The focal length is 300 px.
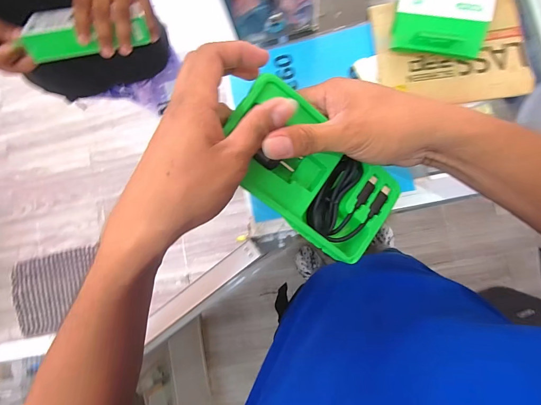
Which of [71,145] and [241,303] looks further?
[71,145]

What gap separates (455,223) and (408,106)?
128.2 centimetres

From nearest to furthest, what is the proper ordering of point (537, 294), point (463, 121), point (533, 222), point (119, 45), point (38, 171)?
point (463, 121), point (533, 222), point (119, 45), point (537, 294), point (38, 171)

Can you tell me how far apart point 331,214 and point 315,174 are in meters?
0.04

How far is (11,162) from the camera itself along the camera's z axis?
63.24 inches

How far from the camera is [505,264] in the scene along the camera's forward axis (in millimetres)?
1265

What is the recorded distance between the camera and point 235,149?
0.20 meters

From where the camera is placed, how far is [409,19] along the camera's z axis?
1.051ft

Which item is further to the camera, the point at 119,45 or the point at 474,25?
the point at 119,45

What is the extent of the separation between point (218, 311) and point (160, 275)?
12.78 inches

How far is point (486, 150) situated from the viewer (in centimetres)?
22.7

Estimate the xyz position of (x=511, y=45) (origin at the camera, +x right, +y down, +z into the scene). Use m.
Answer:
(0.265, -0.173, 0.333)

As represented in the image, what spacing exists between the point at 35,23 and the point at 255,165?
0.46 metres

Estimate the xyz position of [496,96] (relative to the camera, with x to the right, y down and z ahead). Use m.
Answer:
(0.246, -0.116, 0.329)

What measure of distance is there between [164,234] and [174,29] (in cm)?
78.3

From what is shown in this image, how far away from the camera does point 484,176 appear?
0.24 metres

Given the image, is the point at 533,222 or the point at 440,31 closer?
the point at 533,222

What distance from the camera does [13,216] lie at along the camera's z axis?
1.58 metres

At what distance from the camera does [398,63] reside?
0.35 metres

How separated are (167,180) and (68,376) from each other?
0.538 ft

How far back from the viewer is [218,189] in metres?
0.20

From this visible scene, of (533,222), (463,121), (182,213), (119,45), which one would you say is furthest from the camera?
(119,45)

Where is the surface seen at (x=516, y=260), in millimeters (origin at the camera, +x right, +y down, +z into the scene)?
(1005, 239, 1237)
